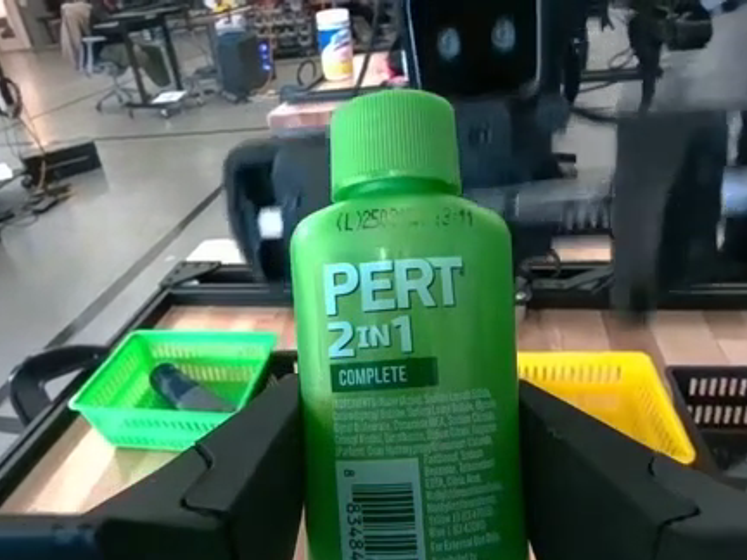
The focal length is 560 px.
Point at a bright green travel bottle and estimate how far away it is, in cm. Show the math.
Pixel: (400, 253)
Edge pixels: (300, 363), (514, 352)
Span in the image = √((514 - 300)² + (363 - 352)²) = 214 px
Physical span ≈ 3.4 cm
Depth = focal length × physical span / span in the image = 560 × 3.4 / 214 = 8.9 cm
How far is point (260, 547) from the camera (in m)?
0.072
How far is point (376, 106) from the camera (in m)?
0.090
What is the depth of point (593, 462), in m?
0.073
